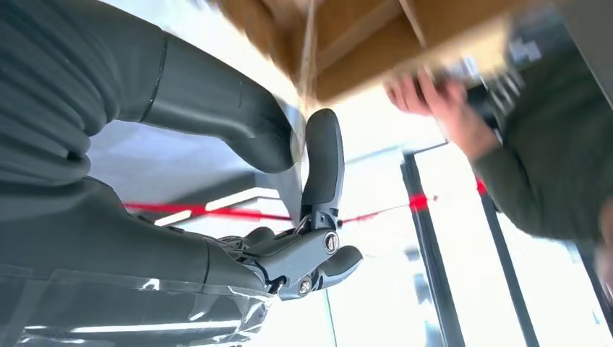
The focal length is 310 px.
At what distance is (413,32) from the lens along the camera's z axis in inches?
8.87

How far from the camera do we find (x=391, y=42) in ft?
0.76

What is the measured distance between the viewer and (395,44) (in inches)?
9.09

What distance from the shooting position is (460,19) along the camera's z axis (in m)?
0.21

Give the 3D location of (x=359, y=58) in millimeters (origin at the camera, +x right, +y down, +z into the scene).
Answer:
(42, -94, 244)

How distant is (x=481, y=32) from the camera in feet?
0.67

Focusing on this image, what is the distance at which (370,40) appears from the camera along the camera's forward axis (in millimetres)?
241

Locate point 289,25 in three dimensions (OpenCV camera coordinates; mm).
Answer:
(-13, -120, 245)

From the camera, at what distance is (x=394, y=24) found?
0.23 m

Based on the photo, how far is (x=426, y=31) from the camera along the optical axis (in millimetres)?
222

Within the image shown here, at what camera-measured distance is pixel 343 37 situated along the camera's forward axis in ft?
0.72

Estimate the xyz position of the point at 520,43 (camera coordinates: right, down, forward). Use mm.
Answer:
(286, -180, 411)
